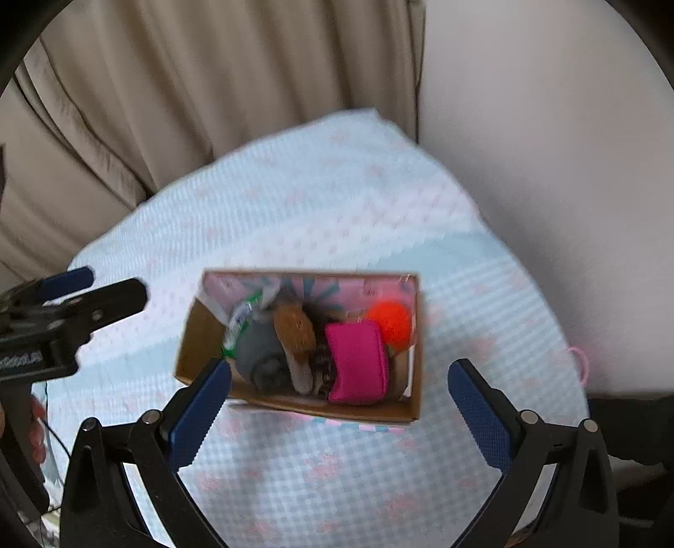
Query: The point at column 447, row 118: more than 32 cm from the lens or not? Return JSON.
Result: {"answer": true}
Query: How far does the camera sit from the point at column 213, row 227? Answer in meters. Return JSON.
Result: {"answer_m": 0.559}
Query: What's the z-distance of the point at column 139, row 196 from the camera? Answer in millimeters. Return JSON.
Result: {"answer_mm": 717}
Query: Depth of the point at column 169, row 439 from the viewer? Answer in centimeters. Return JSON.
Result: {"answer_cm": 6.0}
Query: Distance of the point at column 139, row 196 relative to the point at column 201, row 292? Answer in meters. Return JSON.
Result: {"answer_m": 0.723}
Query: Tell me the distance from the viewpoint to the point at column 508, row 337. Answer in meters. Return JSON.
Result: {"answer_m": 0.323}
